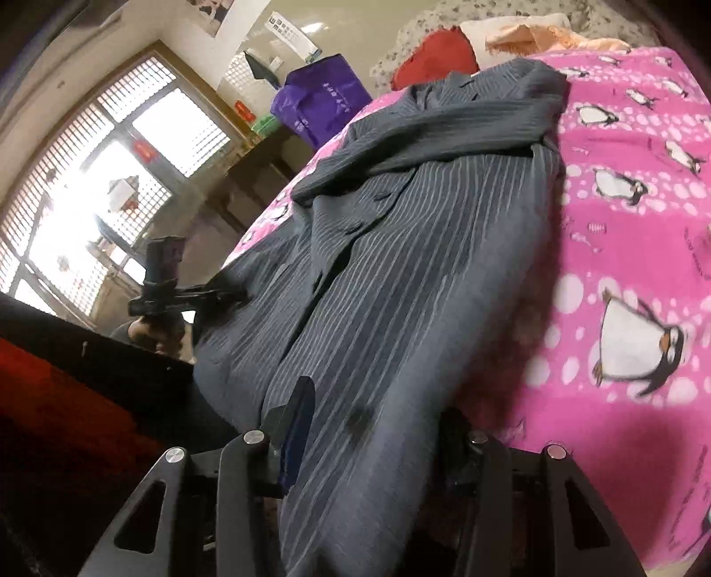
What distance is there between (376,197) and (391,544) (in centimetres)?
29.2

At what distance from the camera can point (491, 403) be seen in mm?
114

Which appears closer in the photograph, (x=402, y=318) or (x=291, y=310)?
(x=402, y=318)

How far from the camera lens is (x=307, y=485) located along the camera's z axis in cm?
11.7

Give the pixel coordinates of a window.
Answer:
(89, 190)

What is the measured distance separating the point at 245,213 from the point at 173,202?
2.472 ft

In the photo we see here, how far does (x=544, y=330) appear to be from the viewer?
11.3cm

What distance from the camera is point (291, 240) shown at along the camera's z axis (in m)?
0.35

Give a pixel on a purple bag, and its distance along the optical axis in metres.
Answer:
(320, 102), 0.718 metres

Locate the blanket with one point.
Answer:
(622, 221)

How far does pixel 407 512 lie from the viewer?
77mm

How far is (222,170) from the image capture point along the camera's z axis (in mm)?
1884

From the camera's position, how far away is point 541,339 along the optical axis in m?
0.11

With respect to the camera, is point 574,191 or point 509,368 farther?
point 574,191

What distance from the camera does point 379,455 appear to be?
0.10 m

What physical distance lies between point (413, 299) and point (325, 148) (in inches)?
24.84

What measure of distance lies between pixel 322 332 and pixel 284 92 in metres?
0.95

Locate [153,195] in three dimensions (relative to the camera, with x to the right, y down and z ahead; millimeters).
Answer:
(-1892, -1106, 1833)

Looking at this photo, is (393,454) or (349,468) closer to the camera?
(393,454)

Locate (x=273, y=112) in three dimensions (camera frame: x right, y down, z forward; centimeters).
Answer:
(-32.6, -78.4, 81.0)

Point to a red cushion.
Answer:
(439, 58)
